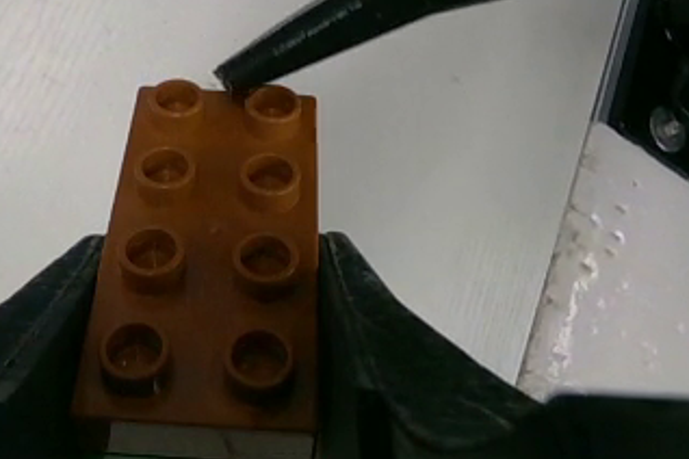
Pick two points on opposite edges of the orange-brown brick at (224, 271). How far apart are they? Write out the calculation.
Actual size: about 3.0 cm
Edge pixels: (102, 264), (314, 277)
Size in pixels = sqrt((314 - 102)^2 + (277 - 264)^2) = 212 px
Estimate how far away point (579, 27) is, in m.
0.51
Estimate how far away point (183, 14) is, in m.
0.40
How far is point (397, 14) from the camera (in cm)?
12.0
